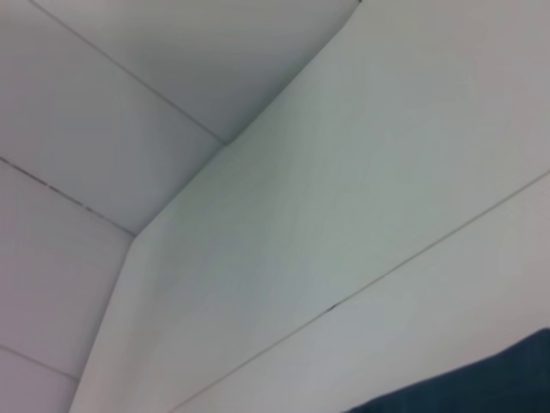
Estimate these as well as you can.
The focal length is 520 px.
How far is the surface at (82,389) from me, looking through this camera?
1022mm
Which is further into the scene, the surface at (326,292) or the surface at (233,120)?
the surface at (233,120)
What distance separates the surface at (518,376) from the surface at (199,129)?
888mm
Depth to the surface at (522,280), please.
348mm
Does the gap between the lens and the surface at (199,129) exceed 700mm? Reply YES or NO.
YES
